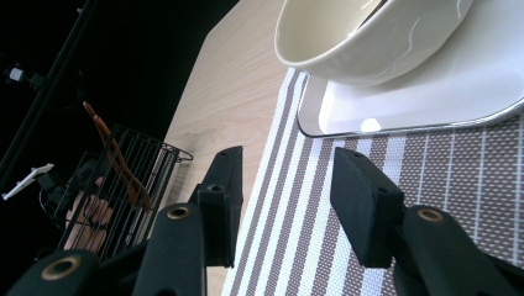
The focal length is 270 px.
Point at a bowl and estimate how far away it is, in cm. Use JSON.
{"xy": [355, 42], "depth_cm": 12.4}
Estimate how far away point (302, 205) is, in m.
0.207
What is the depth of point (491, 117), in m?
0.120
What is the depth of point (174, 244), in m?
0.057
